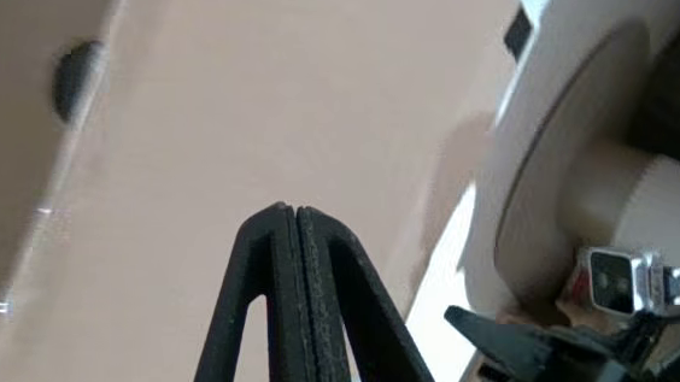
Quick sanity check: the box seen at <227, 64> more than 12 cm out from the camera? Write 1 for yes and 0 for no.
1
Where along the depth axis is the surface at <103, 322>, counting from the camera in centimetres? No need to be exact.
24 cm
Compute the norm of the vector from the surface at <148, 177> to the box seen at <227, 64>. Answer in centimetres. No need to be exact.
5 cm
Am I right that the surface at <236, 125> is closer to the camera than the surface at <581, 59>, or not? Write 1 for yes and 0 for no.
1
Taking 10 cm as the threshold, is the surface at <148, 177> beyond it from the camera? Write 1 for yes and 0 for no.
1
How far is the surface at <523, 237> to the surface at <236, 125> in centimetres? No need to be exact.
88 cm
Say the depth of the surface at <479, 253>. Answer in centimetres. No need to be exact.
98 cm
